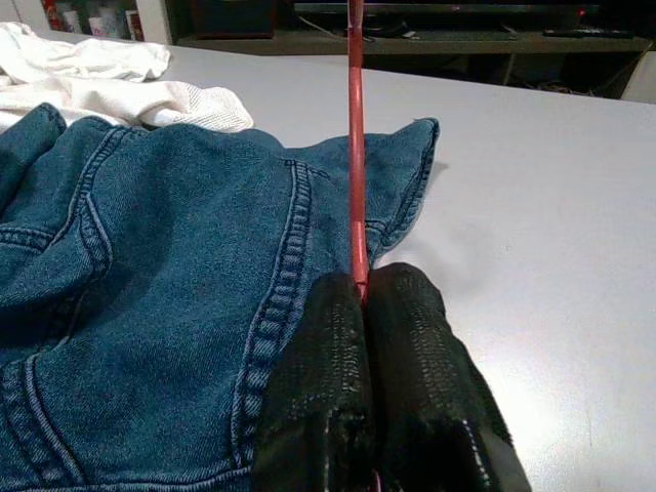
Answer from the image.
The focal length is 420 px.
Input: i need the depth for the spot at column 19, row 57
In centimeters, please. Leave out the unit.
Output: 51.6
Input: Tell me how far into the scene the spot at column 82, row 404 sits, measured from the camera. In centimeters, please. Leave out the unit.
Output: 12.5
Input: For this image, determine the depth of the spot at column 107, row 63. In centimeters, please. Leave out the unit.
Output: 57.1
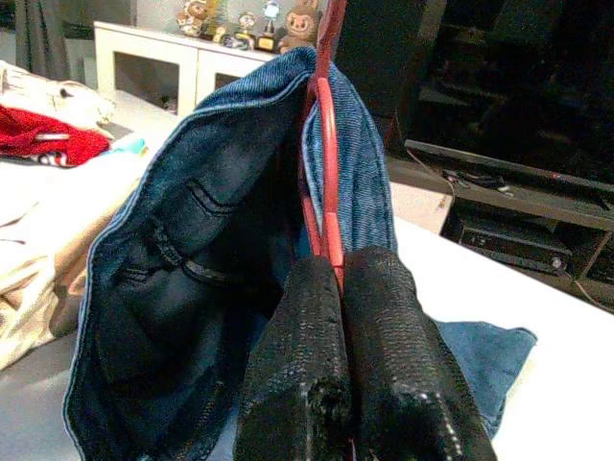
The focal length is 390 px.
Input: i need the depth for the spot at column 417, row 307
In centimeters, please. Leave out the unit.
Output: 7.1
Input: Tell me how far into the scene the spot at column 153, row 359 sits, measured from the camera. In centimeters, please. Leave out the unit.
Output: 23.2
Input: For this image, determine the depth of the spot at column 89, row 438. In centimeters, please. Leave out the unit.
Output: 19.4
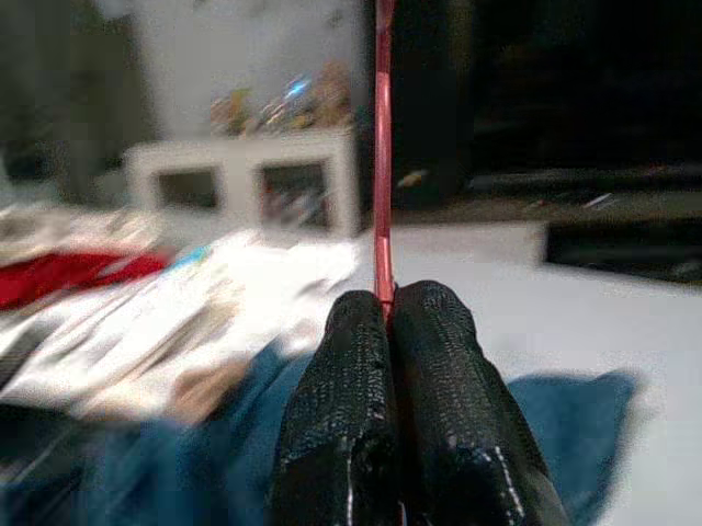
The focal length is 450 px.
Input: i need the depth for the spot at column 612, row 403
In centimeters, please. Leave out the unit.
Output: 33.2
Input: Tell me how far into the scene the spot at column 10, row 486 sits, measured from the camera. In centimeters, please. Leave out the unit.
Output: 28.6
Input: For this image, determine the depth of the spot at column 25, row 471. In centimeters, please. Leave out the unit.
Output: 29.9
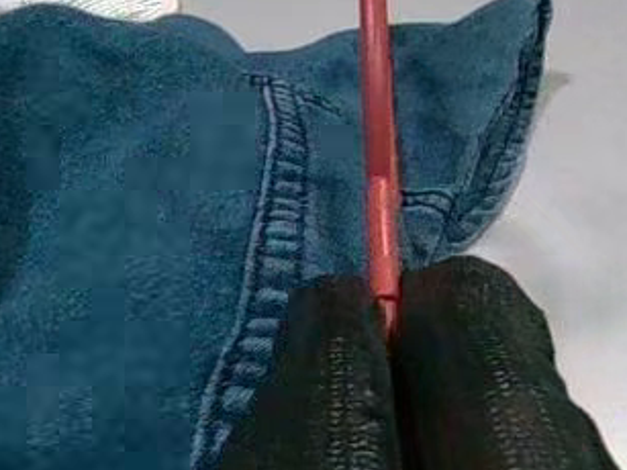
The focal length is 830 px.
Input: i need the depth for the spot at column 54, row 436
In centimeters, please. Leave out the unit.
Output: 13.9
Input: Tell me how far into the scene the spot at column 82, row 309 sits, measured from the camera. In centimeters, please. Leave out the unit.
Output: 16.6
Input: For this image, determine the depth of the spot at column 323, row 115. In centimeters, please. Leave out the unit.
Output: 24.2
